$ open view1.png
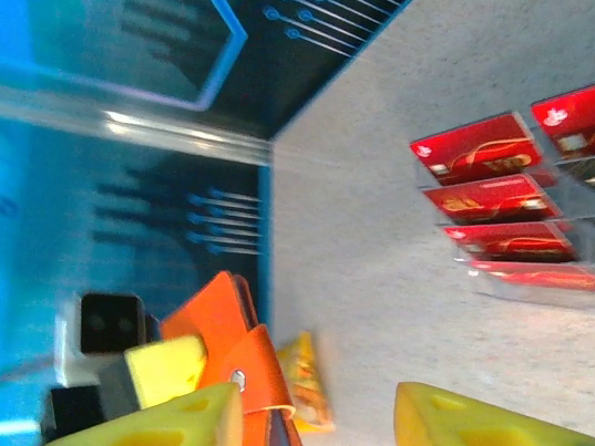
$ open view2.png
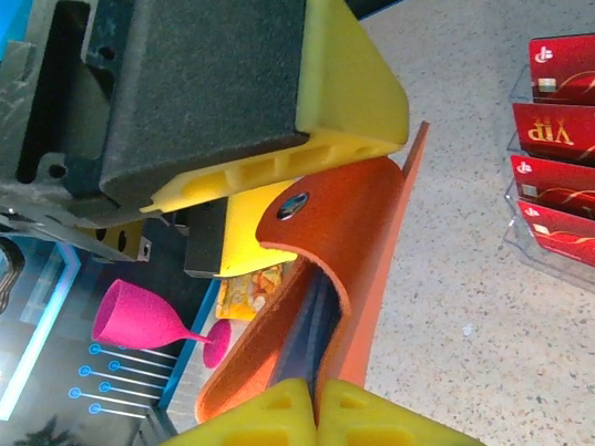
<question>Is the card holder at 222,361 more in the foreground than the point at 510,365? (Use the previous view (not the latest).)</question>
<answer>Yes.</answer>
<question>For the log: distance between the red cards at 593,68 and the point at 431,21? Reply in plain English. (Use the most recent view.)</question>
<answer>The red cards at 593,68 and the point at 431,21 are 36.6 cm apart.</answer>
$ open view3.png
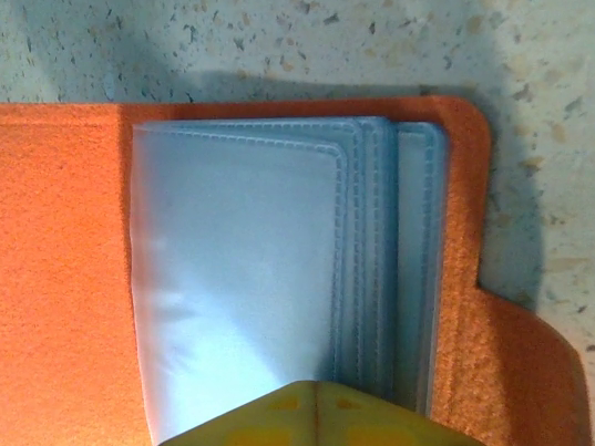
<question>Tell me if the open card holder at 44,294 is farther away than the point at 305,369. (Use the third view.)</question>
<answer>Yes.</answer>
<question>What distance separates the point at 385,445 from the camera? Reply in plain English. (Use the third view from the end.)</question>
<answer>In camera coordinates, the point at 385,445 has a depth of 45.2 cm.</answer>
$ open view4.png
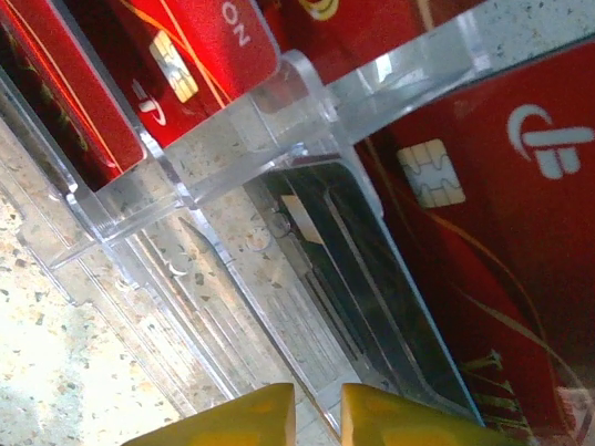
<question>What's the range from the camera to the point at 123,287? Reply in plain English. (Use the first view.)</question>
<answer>From where the picture was taken, the point at 123,287 is about 73.2 cm away.</answer>
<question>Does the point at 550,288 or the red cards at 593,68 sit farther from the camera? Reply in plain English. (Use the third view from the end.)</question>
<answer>Of the point at 550,288 and the red cards at 593,68, the one with the larger depth is the point at 550,288.</answer>
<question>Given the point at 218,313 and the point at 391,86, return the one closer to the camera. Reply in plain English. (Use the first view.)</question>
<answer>Checking the point at 218,313 against the point at 391,86, the one with less depth is the point at 218,313.</answer>
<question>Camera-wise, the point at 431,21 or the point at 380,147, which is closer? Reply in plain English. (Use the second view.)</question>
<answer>In the depth comparison of the point at 431,21 and the point at 380,147, the closer one is the point at 380,147.</answer>
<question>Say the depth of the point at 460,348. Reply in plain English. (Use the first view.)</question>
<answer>Measured from the camera, the point at 460,348 is 38.0 cm away.</answer>
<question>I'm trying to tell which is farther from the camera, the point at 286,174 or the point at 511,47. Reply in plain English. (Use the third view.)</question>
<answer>Ranking the point at 286,174 and the point at 511,47 by depth, the farther comes out as the point at 286,174.</answer>
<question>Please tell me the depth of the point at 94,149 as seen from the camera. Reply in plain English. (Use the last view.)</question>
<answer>The estimated depth of the point at 94,149 from the camera is 9.6 cm.</answer>
